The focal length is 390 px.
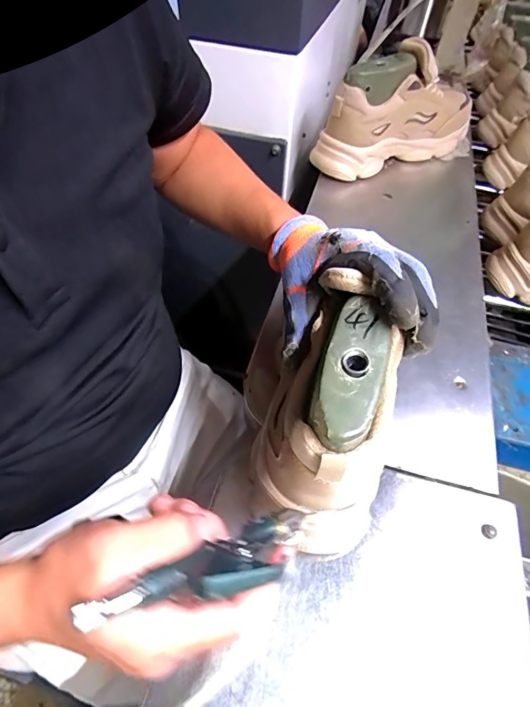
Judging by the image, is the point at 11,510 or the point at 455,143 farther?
the point at 455,143

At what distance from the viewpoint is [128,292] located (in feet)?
0.92

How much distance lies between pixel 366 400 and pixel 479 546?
186mm

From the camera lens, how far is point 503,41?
2.996 ft

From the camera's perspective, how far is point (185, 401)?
0.46m

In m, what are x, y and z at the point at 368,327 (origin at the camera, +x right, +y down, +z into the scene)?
(0.064, -0.016, 0.243)

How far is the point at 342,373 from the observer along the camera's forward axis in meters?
0.22

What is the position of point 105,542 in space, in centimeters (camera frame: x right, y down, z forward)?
(-7.2, 8.6, 17.8)

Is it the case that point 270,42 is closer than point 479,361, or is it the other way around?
point 479,361

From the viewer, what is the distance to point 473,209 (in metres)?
0.59

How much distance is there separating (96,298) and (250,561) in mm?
183

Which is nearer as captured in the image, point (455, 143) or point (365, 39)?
point (455, 143)

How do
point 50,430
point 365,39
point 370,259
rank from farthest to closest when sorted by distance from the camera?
point 365,39, point 50,430, point 370,259

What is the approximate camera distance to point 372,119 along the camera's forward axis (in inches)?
22.70

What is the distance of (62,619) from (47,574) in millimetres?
21

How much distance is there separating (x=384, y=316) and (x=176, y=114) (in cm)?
24.3

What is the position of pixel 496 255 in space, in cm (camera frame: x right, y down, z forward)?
(31.6, -13.4, 53.8)

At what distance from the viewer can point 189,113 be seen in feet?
1.14

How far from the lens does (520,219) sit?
571mm

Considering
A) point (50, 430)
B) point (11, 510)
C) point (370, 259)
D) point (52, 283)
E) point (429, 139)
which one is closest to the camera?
point (52, 283)

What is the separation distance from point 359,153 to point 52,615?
25.41 inches

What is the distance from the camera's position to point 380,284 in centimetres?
23.8

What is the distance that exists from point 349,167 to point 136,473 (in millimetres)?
530
